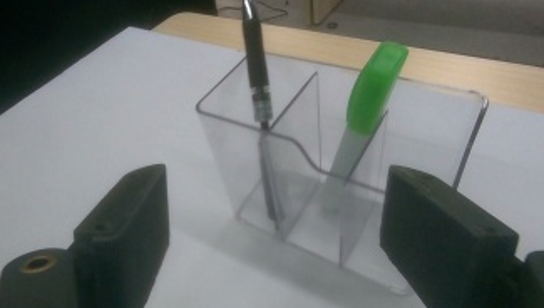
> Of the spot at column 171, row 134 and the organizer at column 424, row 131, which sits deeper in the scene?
spot at column 171, row 134
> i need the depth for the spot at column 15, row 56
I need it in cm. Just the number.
72.0
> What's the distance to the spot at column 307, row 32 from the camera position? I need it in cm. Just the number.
48.0
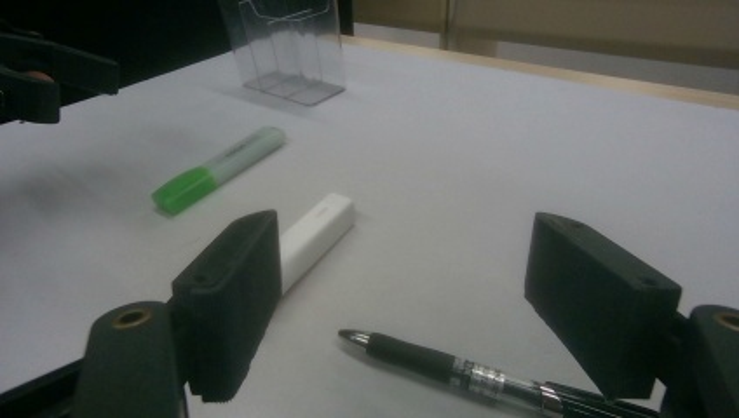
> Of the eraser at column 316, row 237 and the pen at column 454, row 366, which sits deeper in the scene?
eraser
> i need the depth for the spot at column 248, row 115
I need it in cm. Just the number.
39.5
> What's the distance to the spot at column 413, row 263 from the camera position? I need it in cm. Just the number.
22.0
